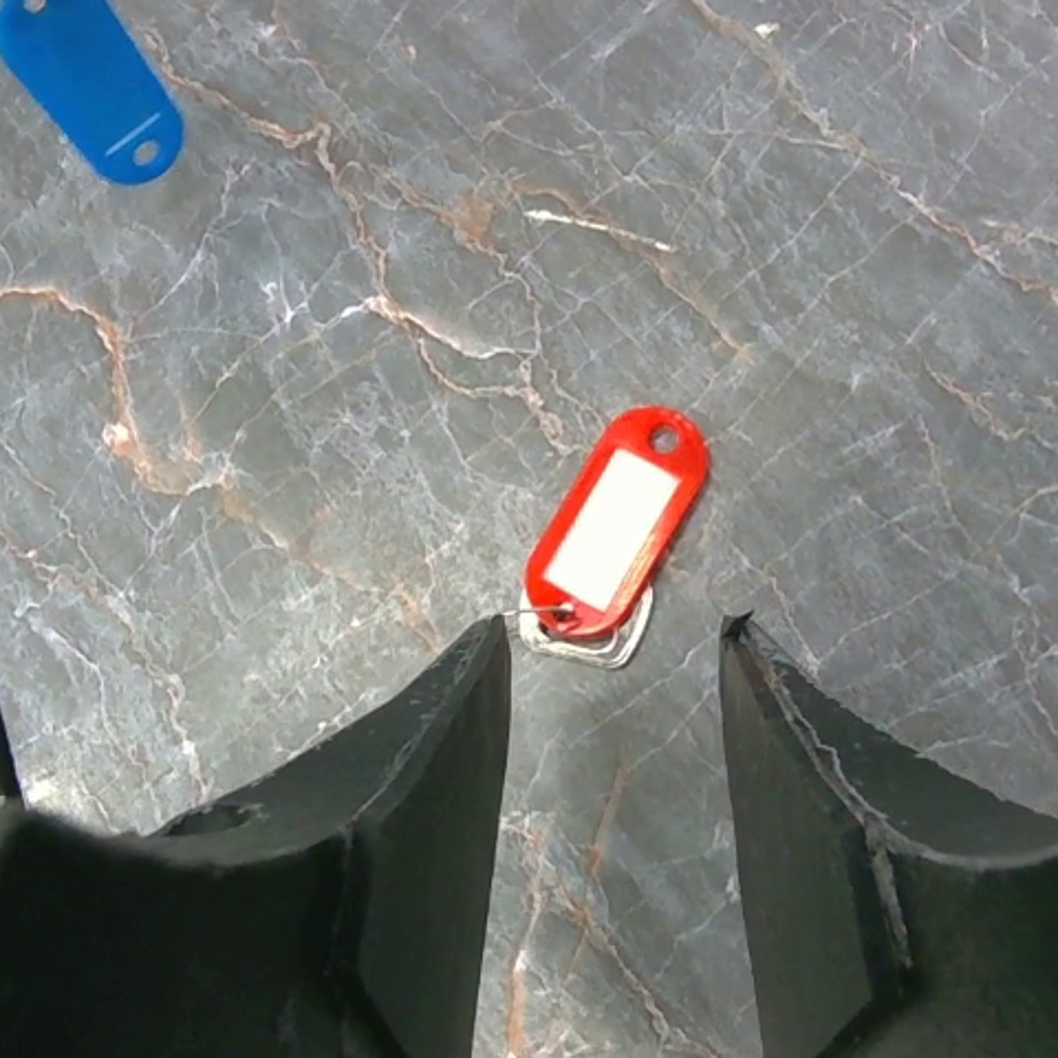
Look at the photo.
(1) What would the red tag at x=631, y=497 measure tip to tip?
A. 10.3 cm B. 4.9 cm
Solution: B
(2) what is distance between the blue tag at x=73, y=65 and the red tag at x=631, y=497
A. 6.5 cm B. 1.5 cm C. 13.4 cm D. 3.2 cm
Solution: C
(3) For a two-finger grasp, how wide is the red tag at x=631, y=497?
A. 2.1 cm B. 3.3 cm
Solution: A
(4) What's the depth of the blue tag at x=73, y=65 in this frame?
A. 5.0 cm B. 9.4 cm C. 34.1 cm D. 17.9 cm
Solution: D
